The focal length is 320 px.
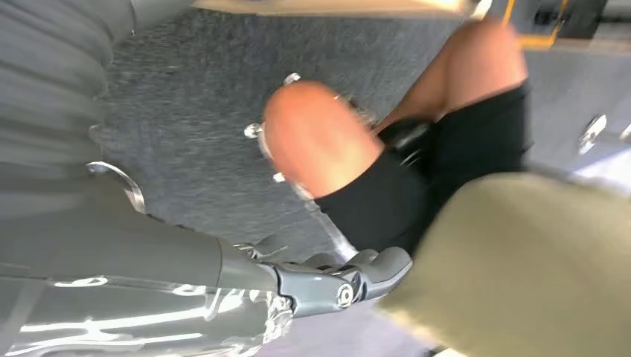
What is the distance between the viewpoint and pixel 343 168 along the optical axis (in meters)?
0.545
